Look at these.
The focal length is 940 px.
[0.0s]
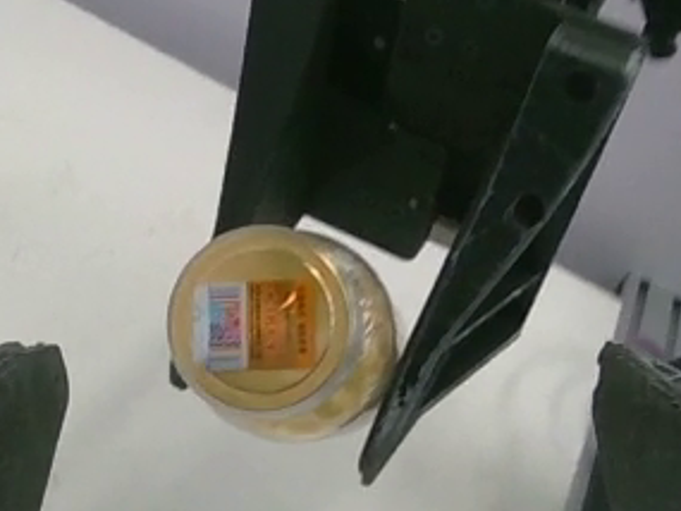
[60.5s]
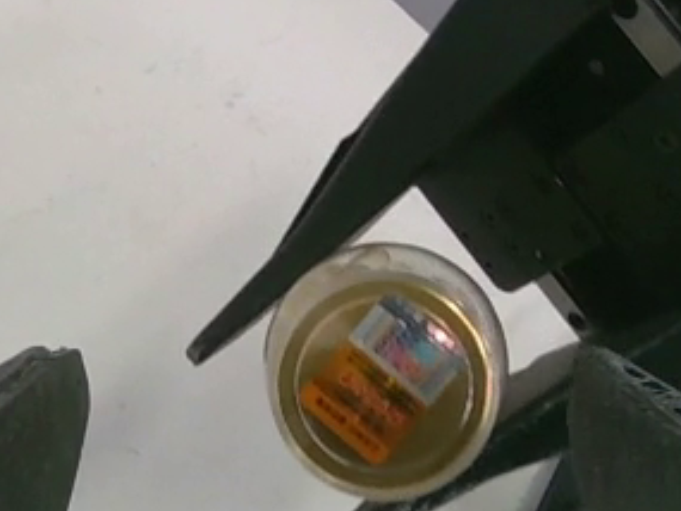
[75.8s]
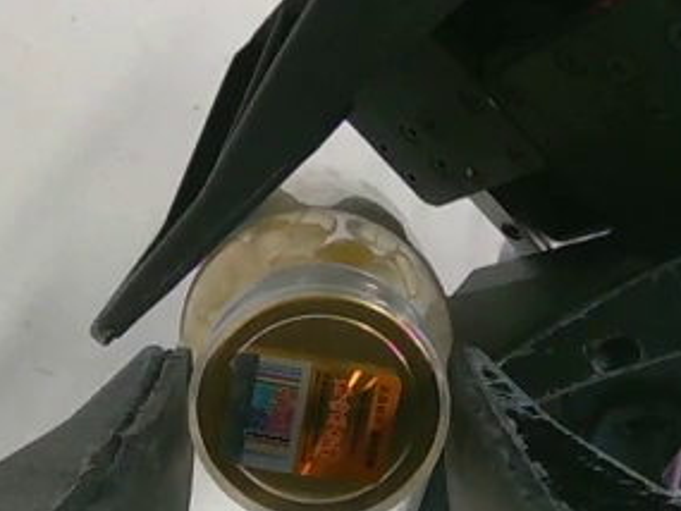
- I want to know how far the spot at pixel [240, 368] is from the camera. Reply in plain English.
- Relative to the camera, the spot at pixel [240, 368] sits at a depth of 13.6 centimeters.
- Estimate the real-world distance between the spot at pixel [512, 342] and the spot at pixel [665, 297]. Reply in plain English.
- Between the spot at pixel [512, 342] and the spot at pixel [665, 297], the distance is 3.0 centimeters.
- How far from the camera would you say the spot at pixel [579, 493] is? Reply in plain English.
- The z-distance from the camera to the spot at pixel [579, 493] is 8.8 centimeters.
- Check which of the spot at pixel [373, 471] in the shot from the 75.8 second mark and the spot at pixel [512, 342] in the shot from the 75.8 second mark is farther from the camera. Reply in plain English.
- Seen from the camera, of the spot at pixel [373, 471] in the shot from the 75.8 second mark and the spot at pixel [512, 342] in the shot from the 75.8 second mark the further one is the spot at pixel [512, 342] in the shot from the 75.8 second mark.
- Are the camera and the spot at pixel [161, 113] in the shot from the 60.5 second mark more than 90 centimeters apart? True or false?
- false
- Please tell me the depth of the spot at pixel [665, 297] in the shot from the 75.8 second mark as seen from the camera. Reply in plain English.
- The picture puts the spot at pixel [665, 297] in the shot from the 75.8 second mark at a depth of 16.3 centimeters.
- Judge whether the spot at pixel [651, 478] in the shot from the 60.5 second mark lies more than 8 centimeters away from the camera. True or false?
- true
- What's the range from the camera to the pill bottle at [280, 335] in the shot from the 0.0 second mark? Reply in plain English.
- The pill bottle at [280, 335] in the shot from the 0.0 second mark appears at a camera distance of 18.8 centimeters.
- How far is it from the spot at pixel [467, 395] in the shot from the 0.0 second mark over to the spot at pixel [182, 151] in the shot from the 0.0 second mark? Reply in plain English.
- The spot at pixel [467, 395] in the shot from the 0.0 second mark and the spot at pixel [182, 151] in the shot from the 0.0 second mark are 26.7 centimeters apart.
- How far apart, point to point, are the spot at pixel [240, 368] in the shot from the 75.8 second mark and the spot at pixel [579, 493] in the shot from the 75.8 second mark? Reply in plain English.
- The 3D distance between the spot at pixel [240, 368] in the shot from the 75.8 second mark and the spot at pixel [579, 493] in the shot from the 75.8 second mark comes to 6.1 centimeters.
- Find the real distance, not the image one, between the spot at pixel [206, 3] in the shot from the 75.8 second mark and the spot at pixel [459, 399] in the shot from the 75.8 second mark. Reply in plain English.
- The distance of the spot at pixel [206, 3] in the shot from the 75.8 second mark from the spot at pixel [459, 399] in the shot from the 75.8 second mark is about 39.8 centimeters.
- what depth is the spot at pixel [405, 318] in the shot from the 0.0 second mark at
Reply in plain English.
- Along the camera's viewing axis, the spot at pixel [405, 318] in the shot from the 0.0 second mark is 61.5 centimeters out.
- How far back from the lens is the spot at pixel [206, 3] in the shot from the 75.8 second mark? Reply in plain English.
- In camera coordinates, the spot at pixel [206, 3] in the shot from the 75.8 second mark has a depth of 48.5 centimeters.
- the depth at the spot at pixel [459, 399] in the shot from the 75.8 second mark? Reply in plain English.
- Seen from the camera, the spot at pixel [459, 399] in the shot from the 75.8 second mark lies at a depth of 12.7 centimeters.
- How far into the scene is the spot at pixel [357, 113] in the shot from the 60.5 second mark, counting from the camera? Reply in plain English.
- The depth at the spot at pixel [357, 113] in the shot from the 60.5 second mark is 56.9 centimeters.
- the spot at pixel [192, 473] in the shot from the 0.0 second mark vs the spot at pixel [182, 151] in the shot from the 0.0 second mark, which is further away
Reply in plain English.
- Looking at the spot at pixel [192, 473] in the shot from the 0.0 second mark and the spot at pixel [182, 151] in the shot from the 0.0 second mark, the one further back is the spot at pixel [182, 151] in the shot from the 0.0 second mark.
